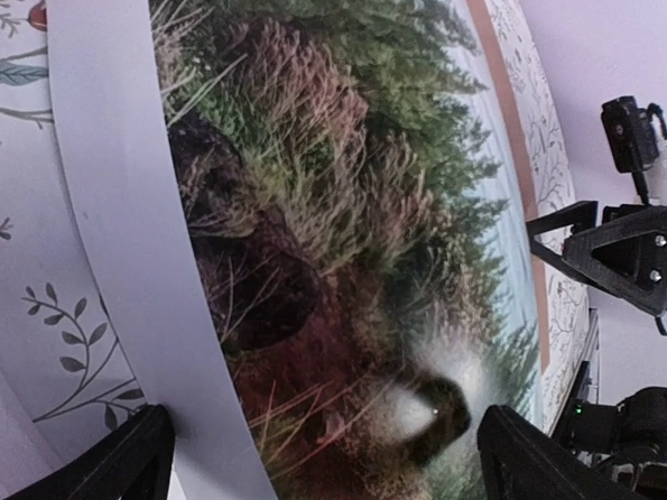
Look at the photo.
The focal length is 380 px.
camera range to the spot at pixel (513, 46)	32.5 cm
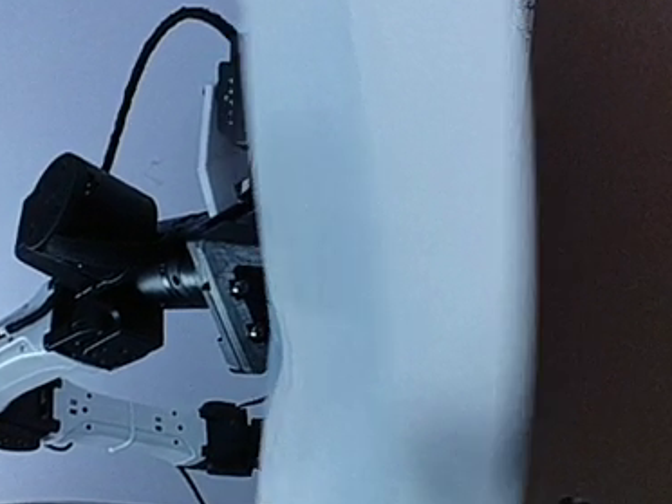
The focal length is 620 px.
camera range to the spot at pixel (158, 89)	86.4 cm
